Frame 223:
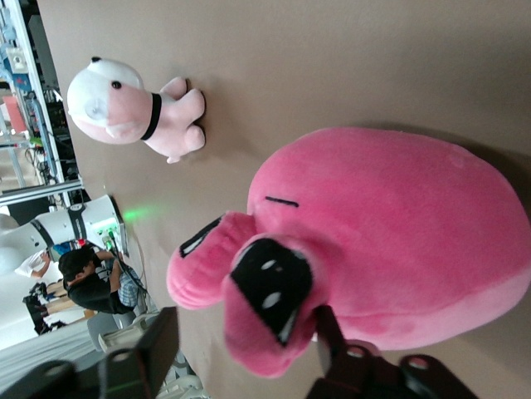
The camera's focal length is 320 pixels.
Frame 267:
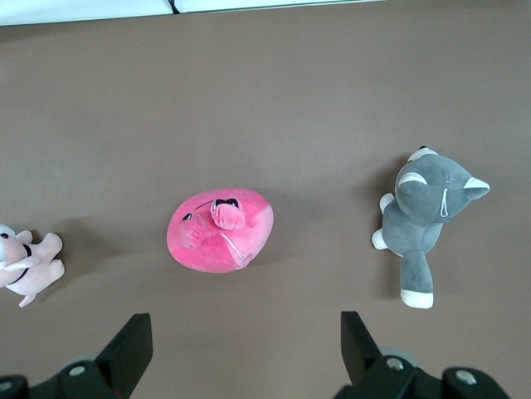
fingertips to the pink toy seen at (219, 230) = 334 millimetres
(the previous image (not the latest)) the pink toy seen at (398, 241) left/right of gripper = right
